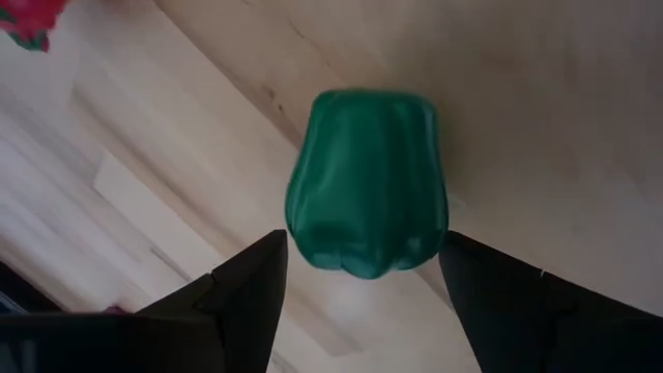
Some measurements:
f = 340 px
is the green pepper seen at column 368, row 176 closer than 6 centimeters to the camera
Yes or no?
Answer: no
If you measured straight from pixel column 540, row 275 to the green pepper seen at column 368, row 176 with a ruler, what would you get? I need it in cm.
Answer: 4.5 centimeters
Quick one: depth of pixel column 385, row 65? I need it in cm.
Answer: 10.5 centimeters
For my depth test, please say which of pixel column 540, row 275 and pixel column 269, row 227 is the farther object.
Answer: pixel column 269, row 227
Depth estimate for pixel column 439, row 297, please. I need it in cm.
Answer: 14.8 centimeters
